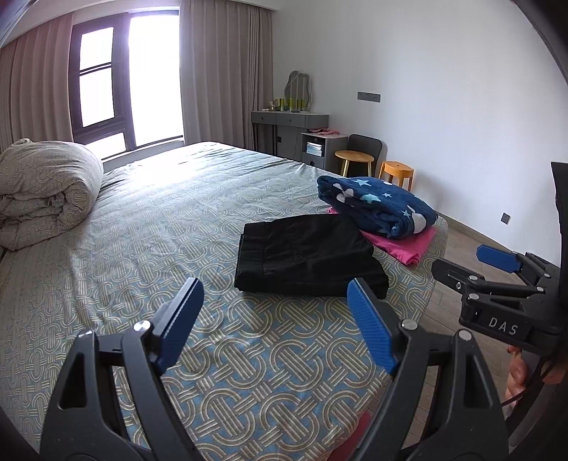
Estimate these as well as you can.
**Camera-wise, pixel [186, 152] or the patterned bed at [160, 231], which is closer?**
the patterned bed at [160, 231]

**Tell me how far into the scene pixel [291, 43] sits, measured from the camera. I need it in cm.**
233 cm

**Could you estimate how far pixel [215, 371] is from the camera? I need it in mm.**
252 mm

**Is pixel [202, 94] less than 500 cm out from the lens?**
yes

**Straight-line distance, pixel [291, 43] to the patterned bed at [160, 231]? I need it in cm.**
322 cm

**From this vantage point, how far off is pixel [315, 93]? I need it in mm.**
2484 mm

